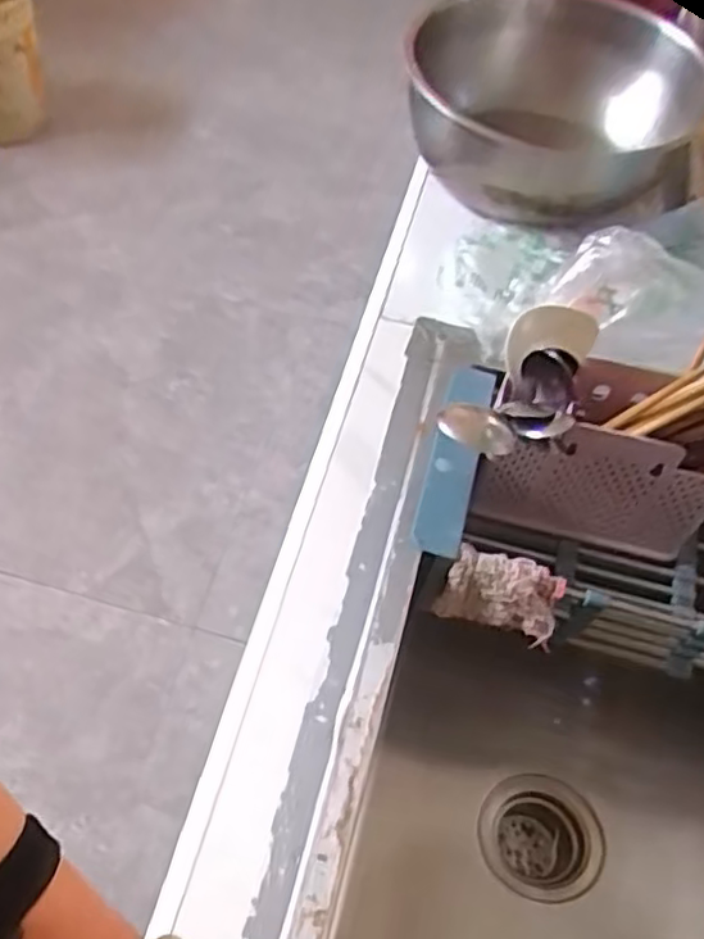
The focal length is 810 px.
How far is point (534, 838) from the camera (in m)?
0.71
